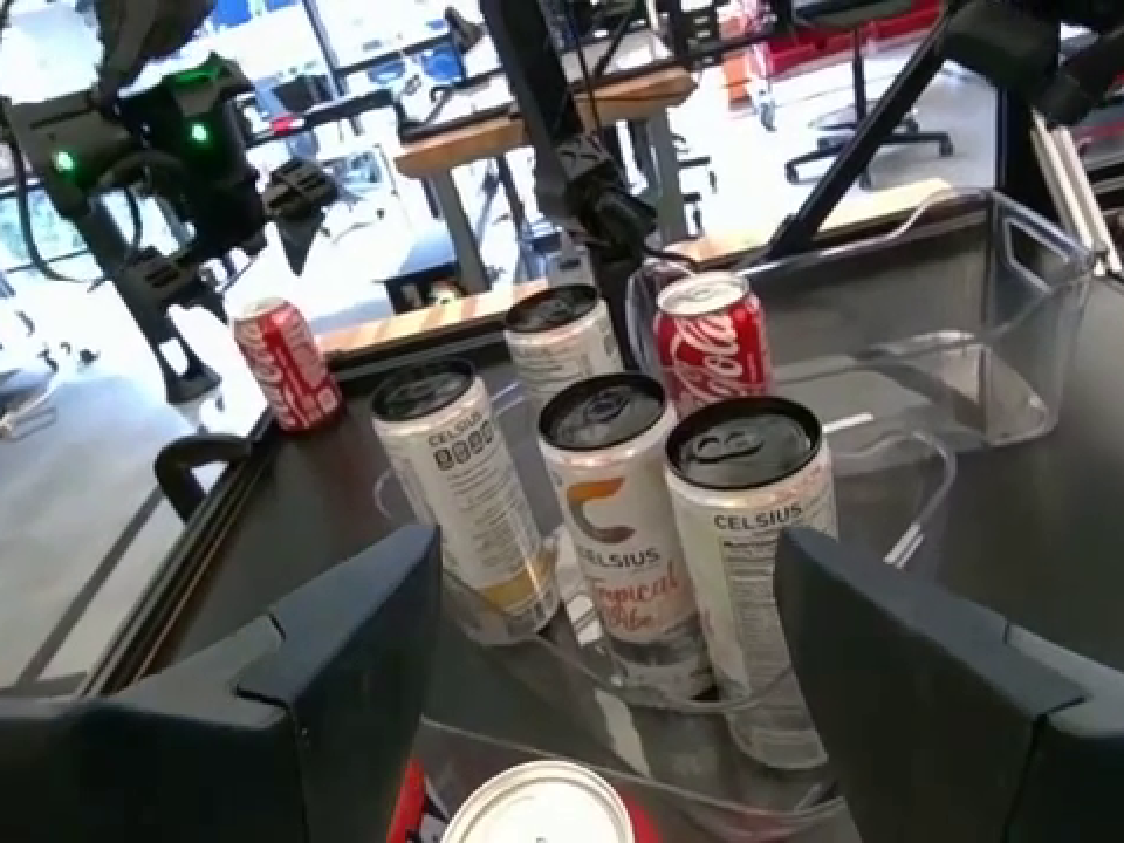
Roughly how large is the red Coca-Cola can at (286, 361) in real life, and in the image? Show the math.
Physical size ≈ 13.3 cm
Opposite edges: (256, 300), (319, 426)
Size in pixels = √((319 - 256)² + (426 - 300)²) = 141 px
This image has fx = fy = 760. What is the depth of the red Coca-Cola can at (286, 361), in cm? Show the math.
Depth = focal length · physical size / size in pixels = 760 · 13.3 / 141 = 71.7 cm
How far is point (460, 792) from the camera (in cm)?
36.1
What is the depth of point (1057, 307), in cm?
41.9
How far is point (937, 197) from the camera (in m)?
0.69
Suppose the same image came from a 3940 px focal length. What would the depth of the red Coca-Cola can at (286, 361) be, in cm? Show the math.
Depth = focal length · physical size / size in pixels = 3940 · 13.3 / 141 = 371.6 cm
